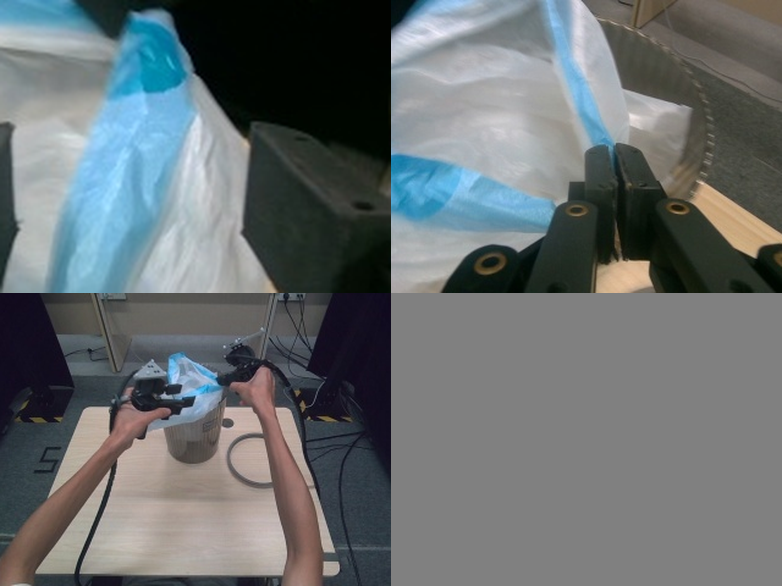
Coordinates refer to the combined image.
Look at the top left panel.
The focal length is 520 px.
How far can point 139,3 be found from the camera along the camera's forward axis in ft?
0.582

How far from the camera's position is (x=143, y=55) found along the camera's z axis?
0.170m

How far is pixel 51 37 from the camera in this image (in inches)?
6.91

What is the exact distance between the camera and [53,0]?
0.173m

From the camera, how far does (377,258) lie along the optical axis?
80 millimetres

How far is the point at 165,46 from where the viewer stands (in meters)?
0.174

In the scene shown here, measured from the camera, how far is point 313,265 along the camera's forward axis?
0.279 feet
